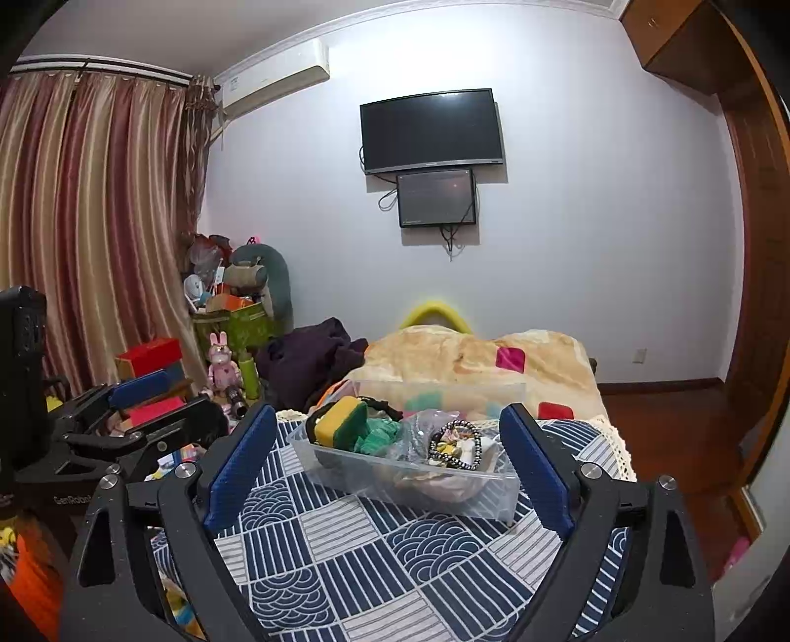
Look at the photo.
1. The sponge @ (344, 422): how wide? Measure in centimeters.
4.5 centimeters
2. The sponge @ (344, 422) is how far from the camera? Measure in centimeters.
31.4 centimeters
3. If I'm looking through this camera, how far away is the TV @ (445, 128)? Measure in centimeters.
129.5 centimeters
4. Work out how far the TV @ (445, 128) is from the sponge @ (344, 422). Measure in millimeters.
1527 millimeters
